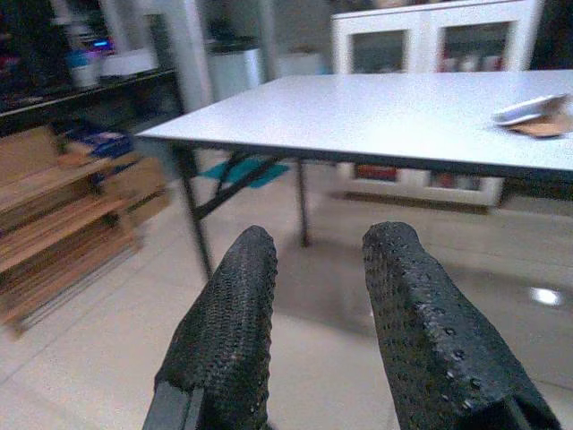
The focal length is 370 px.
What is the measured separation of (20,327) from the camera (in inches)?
46.29

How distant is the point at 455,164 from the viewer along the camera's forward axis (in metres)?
0.523

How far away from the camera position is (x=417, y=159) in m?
0.544

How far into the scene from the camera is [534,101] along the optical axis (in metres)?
0.570

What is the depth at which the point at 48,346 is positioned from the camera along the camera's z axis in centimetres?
112.3

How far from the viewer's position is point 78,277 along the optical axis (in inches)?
51.06

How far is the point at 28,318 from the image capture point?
1.227 metres

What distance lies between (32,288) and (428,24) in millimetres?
1661

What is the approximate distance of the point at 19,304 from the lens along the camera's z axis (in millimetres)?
1196

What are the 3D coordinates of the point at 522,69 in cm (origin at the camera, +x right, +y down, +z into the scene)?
(80.1, -50.1, 125.2)

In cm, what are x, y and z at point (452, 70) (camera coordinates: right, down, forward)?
(60.8, -54.0, 136.0)

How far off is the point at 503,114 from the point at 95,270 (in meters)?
1.438

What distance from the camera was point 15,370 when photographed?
1.060m

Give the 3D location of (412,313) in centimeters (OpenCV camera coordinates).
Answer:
(2.3, 1.8, 6.7)

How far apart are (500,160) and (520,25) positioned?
996mm

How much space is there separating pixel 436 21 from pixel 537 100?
85.9cm
